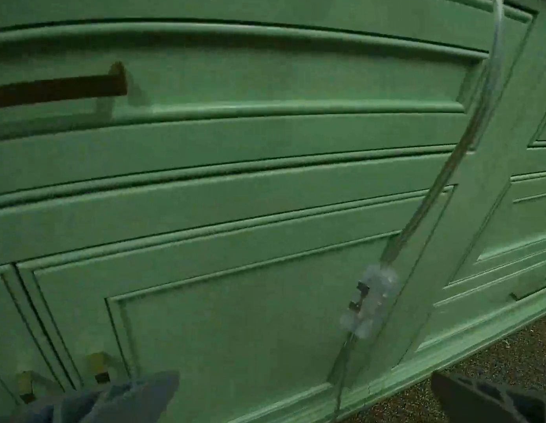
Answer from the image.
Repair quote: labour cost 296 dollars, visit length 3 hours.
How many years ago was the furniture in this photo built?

The photo can't show how old the furniture is, so I can't tell.

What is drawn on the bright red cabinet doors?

The cabinet doors look green rather than bright red, and no drawing can be seen on them.

I'd like to know which is nearer the camera: point (497, 367) or point (284, 141).

Should be point (284, 141).

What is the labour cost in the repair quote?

The labour cost is 296 dollars.

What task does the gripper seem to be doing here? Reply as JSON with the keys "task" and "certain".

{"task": "possibly reaching for or operating the clear piece on the hanging cord", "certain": false}

